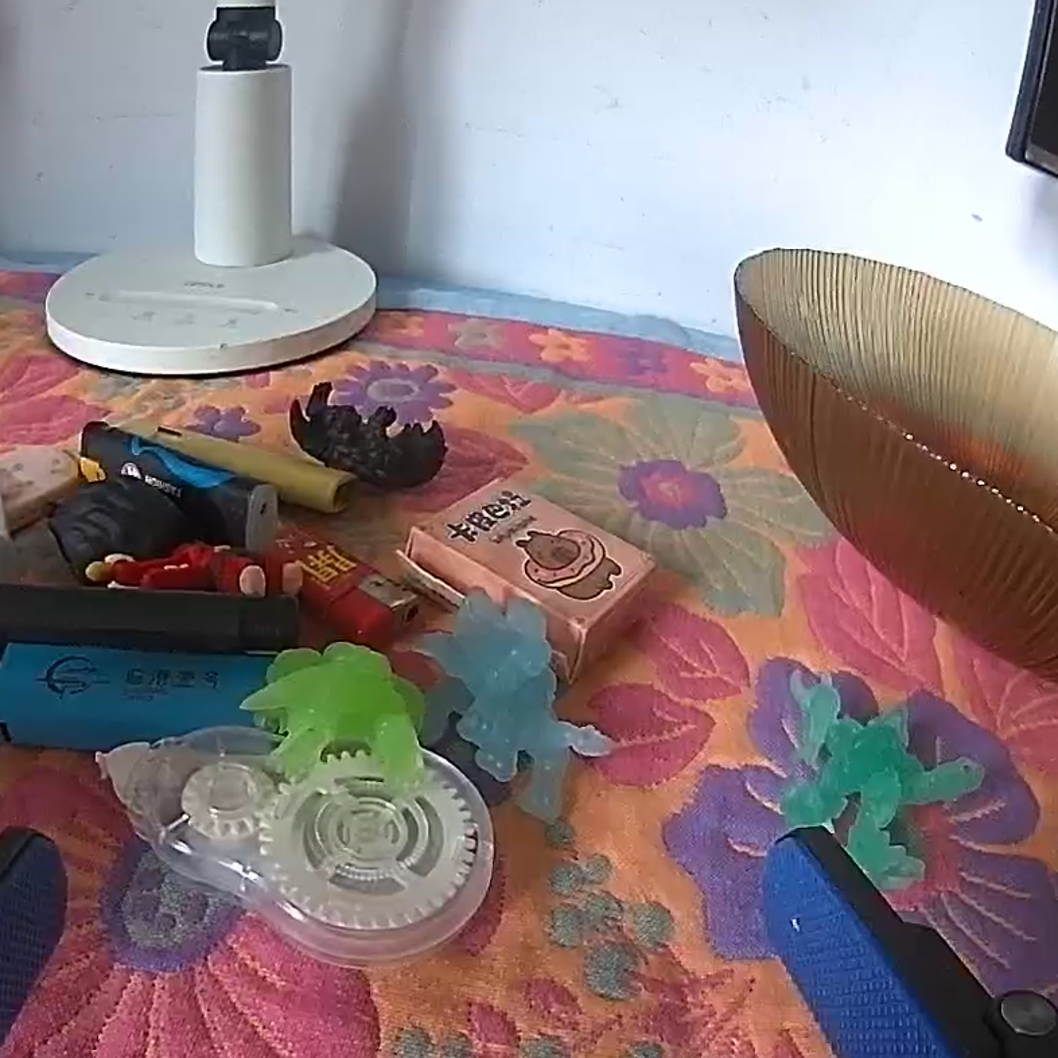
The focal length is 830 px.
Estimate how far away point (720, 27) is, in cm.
33.2
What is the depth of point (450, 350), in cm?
35.1
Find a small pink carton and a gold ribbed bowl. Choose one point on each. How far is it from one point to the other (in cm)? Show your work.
Small pink carton: at (506, 544), depth ≈ 21.5 cm
Gold ribbed bowl: at (880, 373), depth ≈ 33.5 cm
Offset in the image plane ≈ 21.7 cm
Depth offset = 33.5 − 21.5 = 12.0 cm
Distance = √(offset in the image plane² + depth offset²) = √(21.7² + 12.0²) = 24.8 cm
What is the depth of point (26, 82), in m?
0.406
